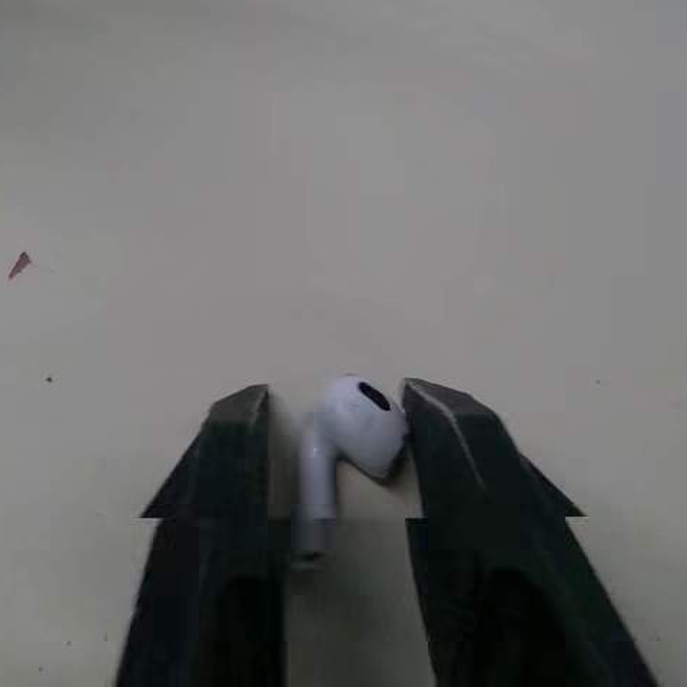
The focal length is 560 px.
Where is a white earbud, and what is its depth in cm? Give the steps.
Location: (358, 425)
Edge pixels: (296, 560), (377, 391)
Size in pixels = √((377 - 296)² + (560 - 391)²) = 187 px
Actual size ≈ 3.0 cm
Depth = focal length × actual size / size in pixels = 560 × 3.0 / 187 = 9.0 cm
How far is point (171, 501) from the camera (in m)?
0.07
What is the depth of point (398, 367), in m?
0.11
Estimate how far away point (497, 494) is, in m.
0.06
